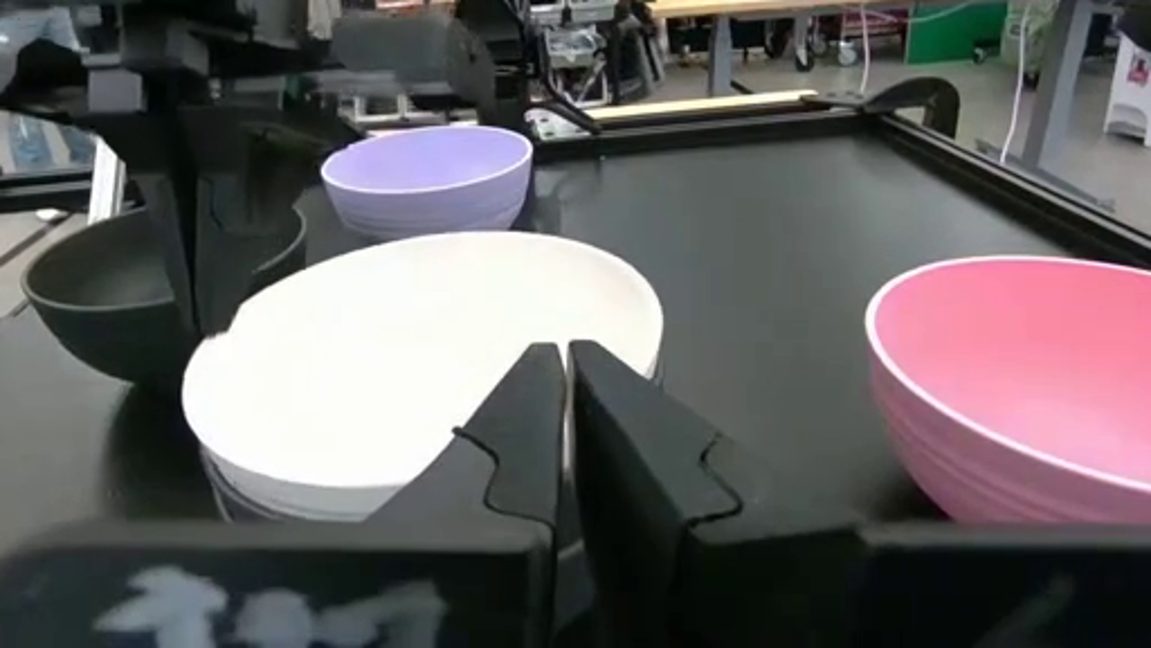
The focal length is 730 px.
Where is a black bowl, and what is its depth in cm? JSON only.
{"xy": [93, 284], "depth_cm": 42.7}
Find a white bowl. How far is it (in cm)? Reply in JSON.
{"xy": [428, 307], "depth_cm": 28.3}
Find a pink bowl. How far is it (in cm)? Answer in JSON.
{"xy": [1037, 370], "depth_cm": 31.0}
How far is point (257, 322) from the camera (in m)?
0.253
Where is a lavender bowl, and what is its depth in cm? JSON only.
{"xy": [408, 172], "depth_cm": 57.6}
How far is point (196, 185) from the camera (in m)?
0.232
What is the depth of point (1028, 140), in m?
2.596
